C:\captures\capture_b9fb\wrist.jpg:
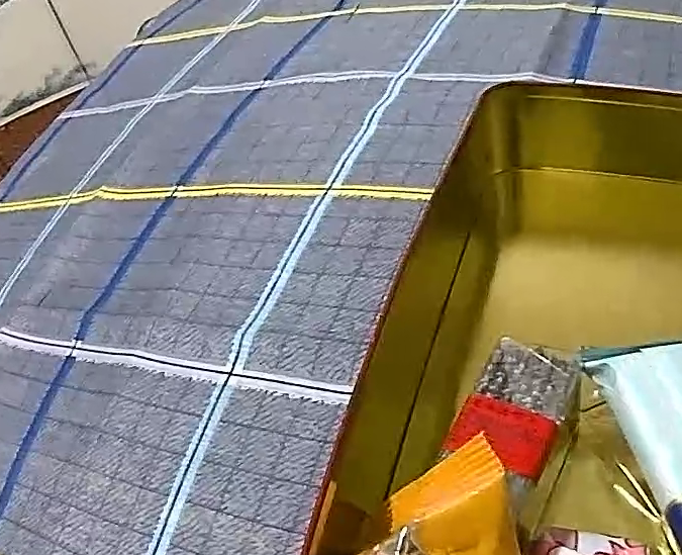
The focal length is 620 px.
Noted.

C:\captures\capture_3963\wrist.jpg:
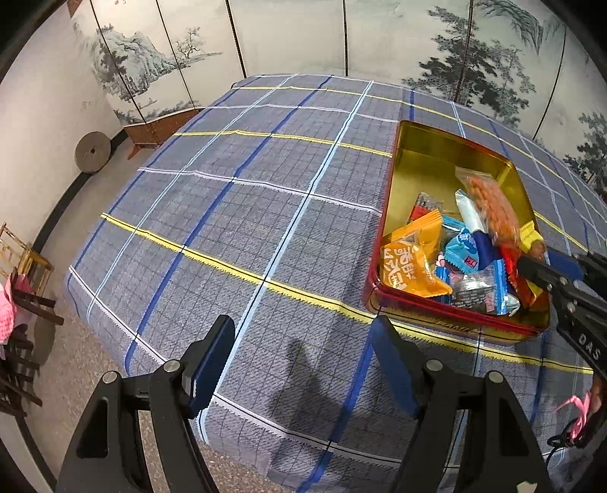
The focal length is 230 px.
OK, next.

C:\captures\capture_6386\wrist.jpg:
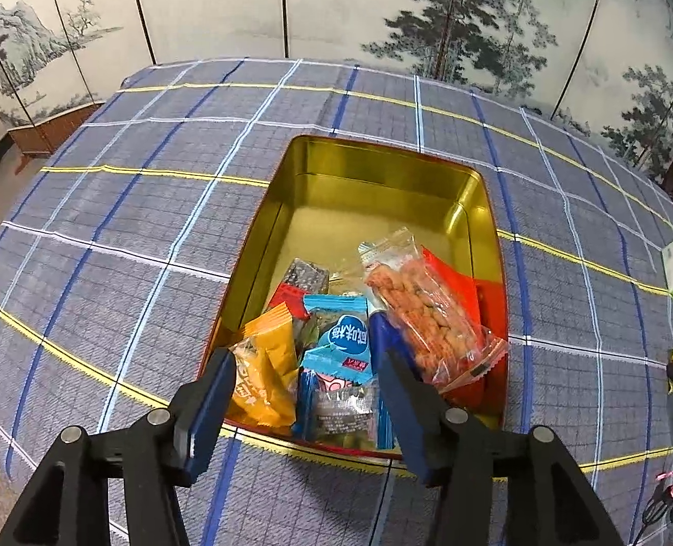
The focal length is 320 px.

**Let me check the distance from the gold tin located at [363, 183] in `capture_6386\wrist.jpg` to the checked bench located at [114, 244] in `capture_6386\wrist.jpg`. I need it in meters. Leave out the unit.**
0.25

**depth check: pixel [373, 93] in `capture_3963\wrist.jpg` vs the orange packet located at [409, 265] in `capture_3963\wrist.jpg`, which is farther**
pixel [373, 93] in `capture_3963\wrist.jpg`

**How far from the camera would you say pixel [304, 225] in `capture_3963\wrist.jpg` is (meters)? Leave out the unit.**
0.23

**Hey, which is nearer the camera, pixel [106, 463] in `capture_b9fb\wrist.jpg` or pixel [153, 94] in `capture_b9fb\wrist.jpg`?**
pixel [106, 463] in `capture_b9fb\wrist.jpg`

